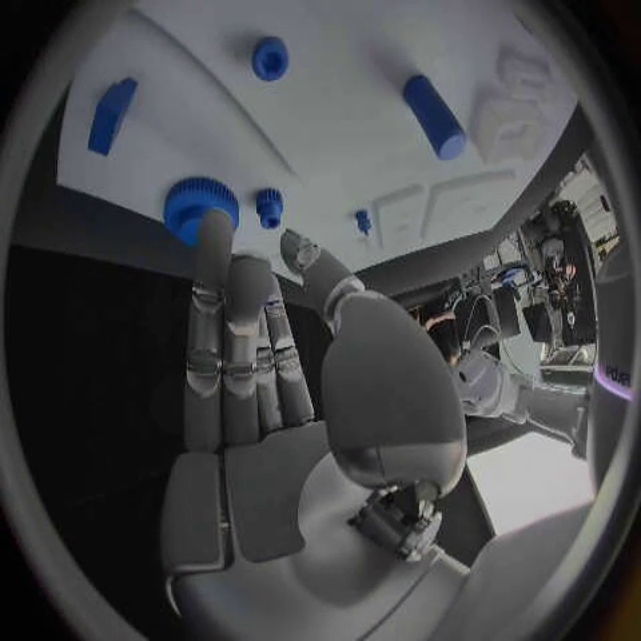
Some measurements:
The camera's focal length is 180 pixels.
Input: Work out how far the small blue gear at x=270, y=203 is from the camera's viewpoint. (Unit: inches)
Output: 4.8 in
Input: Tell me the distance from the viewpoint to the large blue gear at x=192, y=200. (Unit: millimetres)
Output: 97 mm
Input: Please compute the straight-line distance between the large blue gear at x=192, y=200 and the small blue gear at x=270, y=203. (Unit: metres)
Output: 0.057 m
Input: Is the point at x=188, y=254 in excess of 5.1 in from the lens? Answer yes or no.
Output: yes
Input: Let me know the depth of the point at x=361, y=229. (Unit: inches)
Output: 6.9 in
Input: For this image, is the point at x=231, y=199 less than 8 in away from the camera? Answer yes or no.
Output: yes
